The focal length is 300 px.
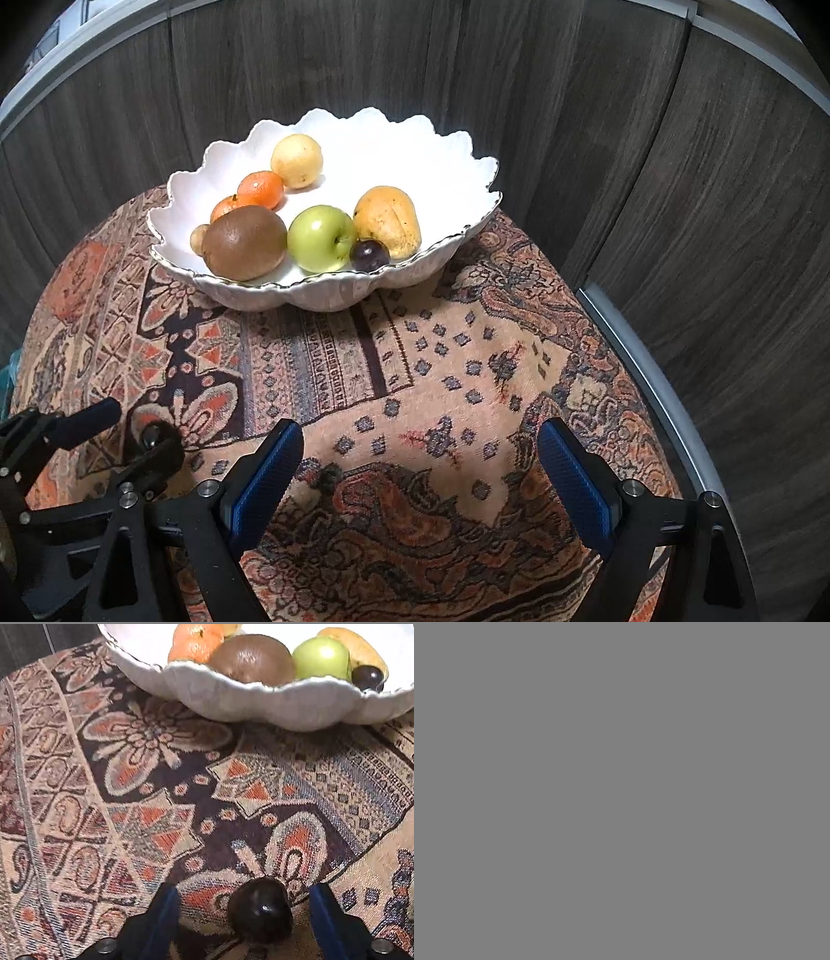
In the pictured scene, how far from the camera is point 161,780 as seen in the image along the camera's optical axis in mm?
181

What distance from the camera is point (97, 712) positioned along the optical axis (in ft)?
0.756

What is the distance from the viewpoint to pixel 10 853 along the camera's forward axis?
0.511 ft

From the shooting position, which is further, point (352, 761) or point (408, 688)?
point (352, 761)

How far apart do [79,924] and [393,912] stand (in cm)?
15.8

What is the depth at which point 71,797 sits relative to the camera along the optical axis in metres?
0.179

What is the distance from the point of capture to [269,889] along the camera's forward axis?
0.115 meters

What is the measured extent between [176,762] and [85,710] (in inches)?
4.33

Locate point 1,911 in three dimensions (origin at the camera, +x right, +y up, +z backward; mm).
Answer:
(-123, -65, -132)

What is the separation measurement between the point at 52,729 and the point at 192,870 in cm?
17.5

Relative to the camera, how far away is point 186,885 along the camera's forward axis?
0.140 meters

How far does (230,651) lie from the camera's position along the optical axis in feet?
0.541

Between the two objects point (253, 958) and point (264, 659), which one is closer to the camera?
point (253, 958)

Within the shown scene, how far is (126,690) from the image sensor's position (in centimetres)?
24.6

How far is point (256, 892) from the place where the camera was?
0.380ft

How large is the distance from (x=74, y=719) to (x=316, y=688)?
195mm

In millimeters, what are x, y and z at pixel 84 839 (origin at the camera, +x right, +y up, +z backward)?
(-71, -26, -160)

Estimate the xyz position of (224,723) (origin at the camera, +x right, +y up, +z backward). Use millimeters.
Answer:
(12, 49, -210)

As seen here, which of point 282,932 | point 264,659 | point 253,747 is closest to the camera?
point 282,932

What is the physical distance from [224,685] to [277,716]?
0.115ft

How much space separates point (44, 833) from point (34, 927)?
58mm

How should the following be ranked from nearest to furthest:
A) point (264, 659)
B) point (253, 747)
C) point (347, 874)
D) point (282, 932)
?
point (282, 932), point (347, 874), point (264, 659), point (253, 747)

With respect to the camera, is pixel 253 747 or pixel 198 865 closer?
pixel 198 865
